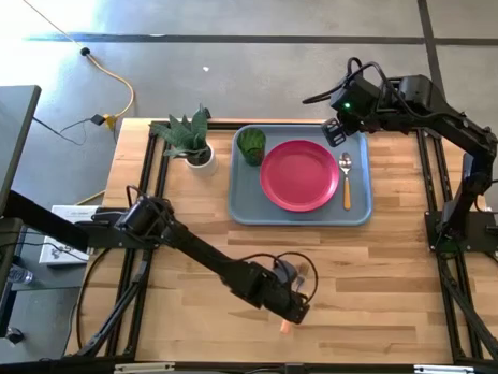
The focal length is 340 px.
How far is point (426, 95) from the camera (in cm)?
55.1
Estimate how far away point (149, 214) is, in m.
0.684
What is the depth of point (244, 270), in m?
0.719
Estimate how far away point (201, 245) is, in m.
0.683
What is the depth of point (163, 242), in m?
0.651
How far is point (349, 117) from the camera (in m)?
0.722
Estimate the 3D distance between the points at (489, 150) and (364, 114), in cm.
23.8
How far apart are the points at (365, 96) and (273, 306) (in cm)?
47.3
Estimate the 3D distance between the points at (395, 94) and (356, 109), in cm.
17.5
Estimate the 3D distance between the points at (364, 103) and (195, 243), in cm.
41.5
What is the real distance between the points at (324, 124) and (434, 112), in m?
0.220
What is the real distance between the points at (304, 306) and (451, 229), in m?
0.441
